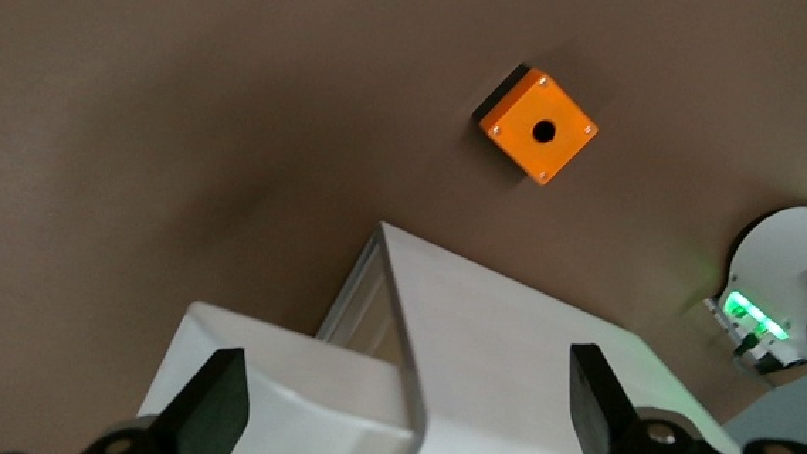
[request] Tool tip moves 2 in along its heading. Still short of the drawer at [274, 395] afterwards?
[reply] Yes
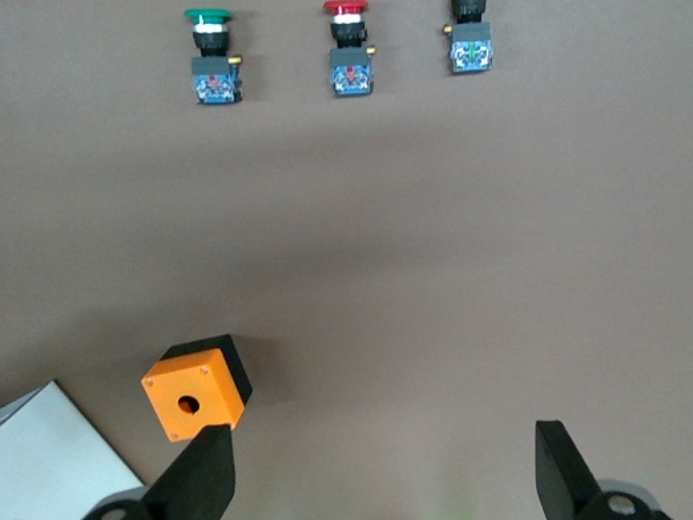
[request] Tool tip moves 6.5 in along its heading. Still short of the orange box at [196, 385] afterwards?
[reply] Yes
